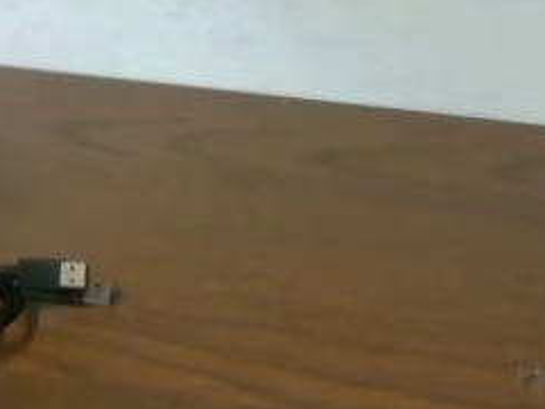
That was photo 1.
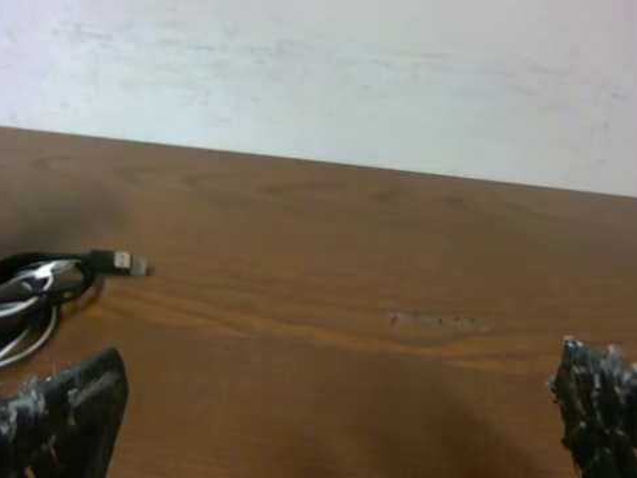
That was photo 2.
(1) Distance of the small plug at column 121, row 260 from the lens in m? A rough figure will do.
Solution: 0.37
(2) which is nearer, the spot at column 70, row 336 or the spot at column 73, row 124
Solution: spot at column 70, row 336
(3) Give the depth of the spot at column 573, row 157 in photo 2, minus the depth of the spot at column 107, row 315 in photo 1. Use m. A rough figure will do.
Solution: 0.16
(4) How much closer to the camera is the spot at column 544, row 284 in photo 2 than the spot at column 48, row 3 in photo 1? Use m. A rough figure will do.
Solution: 0.24
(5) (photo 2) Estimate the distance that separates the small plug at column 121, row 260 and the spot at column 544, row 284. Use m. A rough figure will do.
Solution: 0.38
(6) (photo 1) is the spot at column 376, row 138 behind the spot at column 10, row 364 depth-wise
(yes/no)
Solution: yes
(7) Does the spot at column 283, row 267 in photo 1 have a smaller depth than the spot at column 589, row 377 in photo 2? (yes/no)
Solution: no
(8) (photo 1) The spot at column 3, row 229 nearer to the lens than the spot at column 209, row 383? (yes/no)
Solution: no
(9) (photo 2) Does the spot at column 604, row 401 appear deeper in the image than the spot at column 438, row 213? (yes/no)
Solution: no
